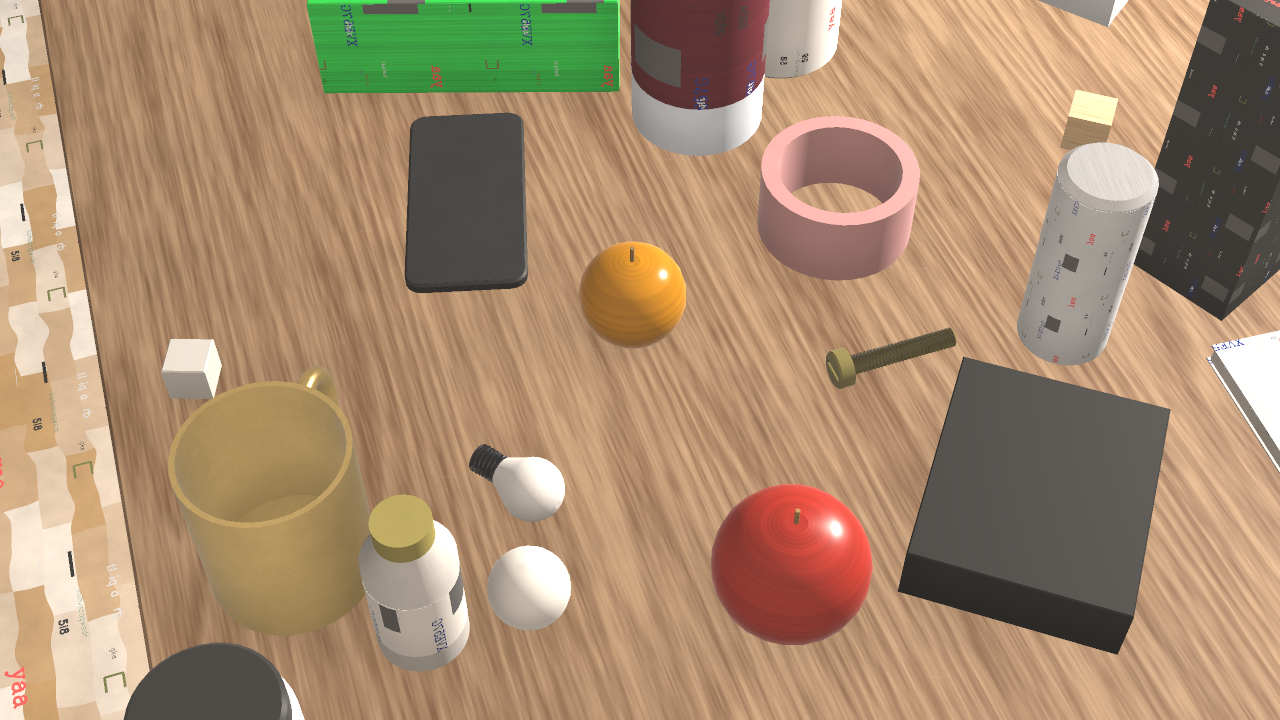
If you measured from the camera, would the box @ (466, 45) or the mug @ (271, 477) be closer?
That's the mug.

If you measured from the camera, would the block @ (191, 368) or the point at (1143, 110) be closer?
That's the block @ (191, 368).

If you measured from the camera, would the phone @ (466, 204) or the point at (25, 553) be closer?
That's the phone @ (466, 204).

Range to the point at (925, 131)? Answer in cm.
Its depth is about 107.8cm.

